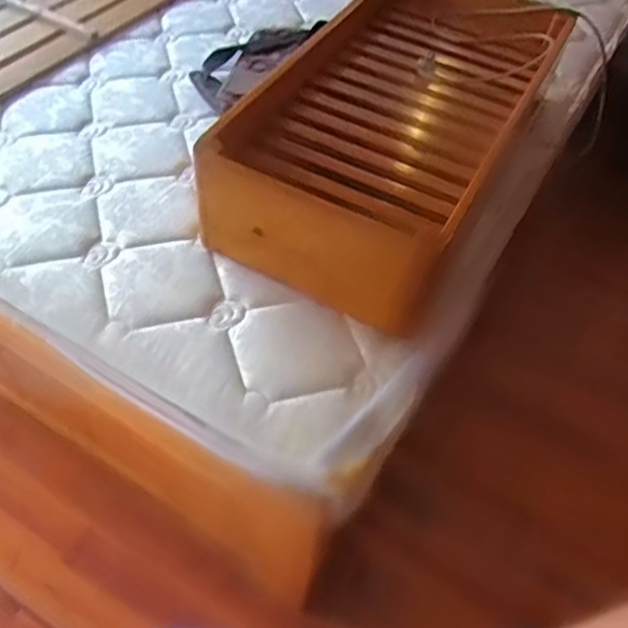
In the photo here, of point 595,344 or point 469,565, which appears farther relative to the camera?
point 595,344

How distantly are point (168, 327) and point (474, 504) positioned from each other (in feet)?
2.82

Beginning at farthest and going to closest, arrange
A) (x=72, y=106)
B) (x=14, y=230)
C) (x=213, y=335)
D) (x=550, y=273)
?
1. (x=550, y=273)
2. (x=72, y=106)
3. (x=14, y=230)
4. (x=213, y=335)

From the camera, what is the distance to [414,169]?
1.03 metres

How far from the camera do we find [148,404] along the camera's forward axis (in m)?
0.91

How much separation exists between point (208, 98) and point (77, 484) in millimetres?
867

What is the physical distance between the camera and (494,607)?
134.2cm

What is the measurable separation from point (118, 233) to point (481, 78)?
0.73 meters

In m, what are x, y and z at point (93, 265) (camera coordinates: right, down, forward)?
(-0.365, -0.080, 1.031)

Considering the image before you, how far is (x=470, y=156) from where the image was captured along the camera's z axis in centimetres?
111.6

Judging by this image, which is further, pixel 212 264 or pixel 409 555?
pixel 409 555

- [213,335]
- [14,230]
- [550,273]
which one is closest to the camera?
[213,335]

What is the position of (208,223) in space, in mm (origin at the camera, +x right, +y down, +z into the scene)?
(-173, -147, 1016)

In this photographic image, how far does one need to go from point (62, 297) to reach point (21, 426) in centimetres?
55.8

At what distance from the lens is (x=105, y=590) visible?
1230mm

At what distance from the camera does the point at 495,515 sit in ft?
4.67

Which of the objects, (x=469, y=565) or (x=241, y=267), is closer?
(x=241, y=267)

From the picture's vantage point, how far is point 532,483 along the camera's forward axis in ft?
4.68

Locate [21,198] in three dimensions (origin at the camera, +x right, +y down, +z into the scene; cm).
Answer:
(-51.3, -20.3, 108.9)

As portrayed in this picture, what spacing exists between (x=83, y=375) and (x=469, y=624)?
3.142 ft

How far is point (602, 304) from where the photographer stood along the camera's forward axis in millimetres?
1504

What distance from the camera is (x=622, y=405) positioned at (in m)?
1.45

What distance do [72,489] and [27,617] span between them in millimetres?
257
